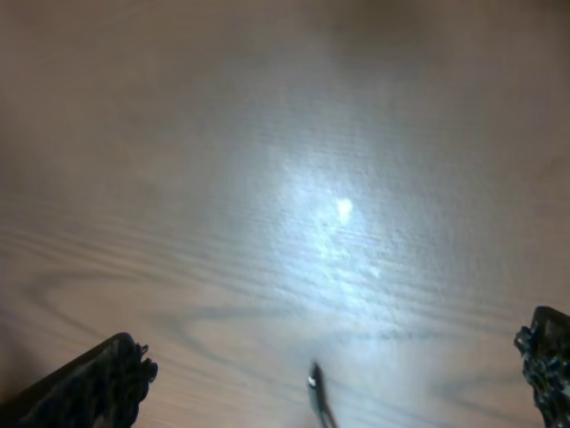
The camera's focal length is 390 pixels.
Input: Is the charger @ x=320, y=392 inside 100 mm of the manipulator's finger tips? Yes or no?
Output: no
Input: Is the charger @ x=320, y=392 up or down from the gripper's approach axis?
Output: down
